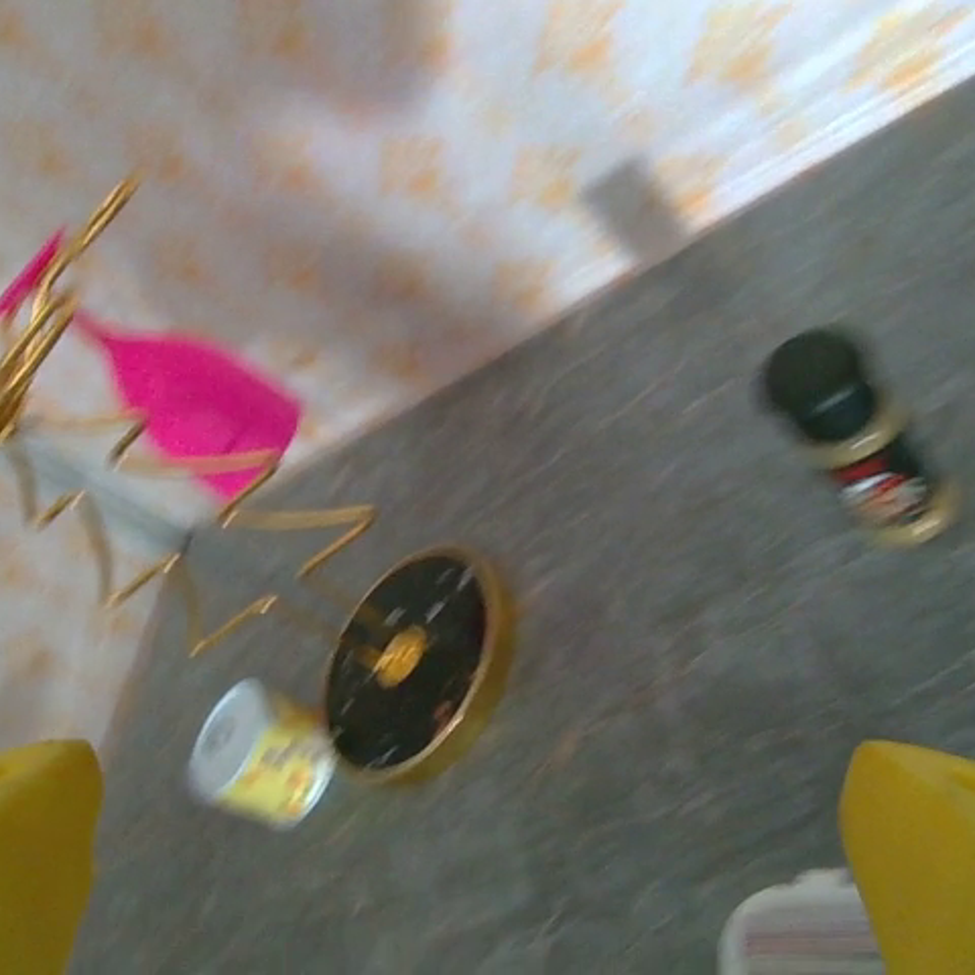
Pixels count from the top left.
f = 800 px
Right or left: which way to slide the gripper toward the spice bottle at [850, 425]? right
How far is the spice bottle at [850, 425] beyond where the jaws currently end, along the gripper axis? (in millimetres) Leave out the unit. 201
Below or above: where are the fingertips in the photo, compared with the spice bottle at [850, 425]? below
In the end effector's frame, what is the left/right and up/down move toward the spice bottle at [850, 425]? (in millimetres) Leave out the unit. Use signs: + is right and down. [139, 36]
